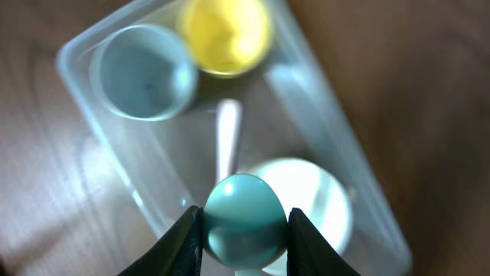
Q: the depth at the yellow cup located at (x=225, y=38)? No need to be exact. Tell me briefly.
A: Somewhere near 25 centimetres.
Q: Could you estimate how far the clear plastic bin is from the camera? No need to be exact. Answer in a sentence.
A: The clear plastic bin sits about 31 centimetres away.
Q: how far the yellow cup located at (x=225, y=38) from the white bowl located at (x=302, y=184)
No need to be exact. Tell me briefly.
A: Around 17 centimetres, point to point.
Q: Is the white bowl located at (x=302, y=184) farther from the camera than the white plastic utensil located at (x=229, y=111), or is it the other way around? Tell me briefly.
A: The white plastic utensil.
